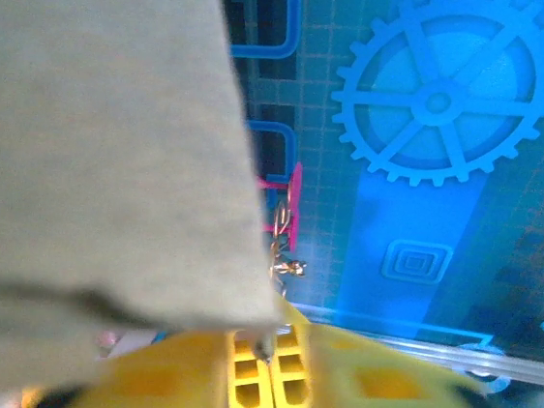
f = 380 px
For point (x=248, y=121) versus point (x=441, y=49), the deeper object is point (x=248, y=121).
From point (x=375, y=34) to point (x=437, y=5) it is 74 mm.
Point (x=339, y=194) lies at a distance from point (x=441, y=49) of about 272 mm.
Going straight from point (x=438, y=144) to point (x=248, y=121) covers 289 mm.
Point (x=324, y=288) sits 835 mm from the camera.
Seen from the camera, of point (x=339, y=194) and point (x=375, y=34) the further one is point (x=339, y=194).
